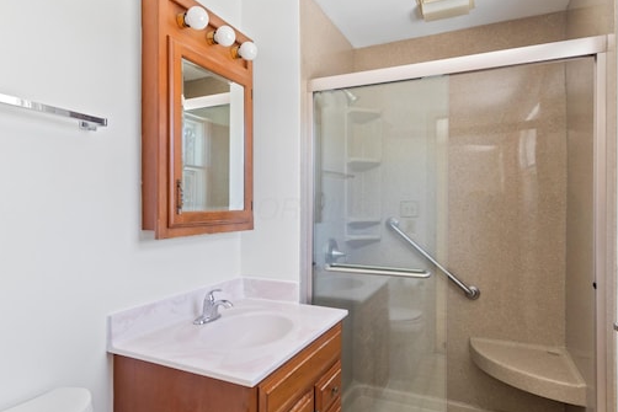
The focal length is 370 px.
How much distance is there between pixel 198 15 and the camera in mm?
1337

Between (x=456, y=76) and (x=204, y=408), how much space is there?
166cm

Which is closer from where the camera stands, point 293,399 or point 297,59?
point 293,399

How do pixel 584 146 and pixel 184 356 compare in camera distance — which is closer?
pixel 184 356

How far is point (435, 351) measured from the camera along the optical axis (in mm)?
1853

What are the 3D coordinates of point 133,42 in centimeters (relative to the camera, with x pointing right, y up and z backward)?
(-62, 58, -130)

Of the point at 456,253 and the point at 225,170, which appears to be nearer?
the point at 225,170

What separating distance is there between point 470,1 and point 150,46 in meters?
1.63

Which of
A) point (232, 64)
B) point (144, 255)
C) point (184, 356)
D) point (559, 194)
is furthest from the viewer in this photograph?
point (559, 194)

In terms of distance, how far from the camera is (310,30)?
1944 mm

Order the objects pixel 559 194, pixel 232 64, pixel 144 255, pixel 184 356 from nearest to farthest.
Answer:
1. pixel 184 356
2. pixel 144 255
3. pixel 232 64
4. pixel 559 194

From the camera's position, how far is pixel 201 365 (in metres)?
1.05

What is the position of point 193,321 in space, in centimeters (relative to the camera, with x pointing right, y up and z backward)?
(-46, -46, -146)

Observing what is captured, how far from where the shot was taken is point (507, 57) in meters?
1.61

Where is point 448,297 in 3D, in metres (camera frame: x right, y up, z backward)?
(0.71, -0.47, -1.95)

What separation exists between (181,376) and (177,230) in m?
0.49

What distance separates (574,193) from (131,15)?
207cm

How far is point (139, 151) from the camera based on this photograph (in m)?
1.31

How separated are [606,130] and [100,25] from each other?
6.05 ft

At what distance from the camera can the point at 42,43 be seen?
101 centimetres

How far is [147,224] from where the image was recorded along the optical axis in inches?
50.8

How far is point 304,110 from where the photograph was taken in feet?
6.12

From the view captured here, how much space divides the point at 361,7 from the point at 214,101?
3.50 ft
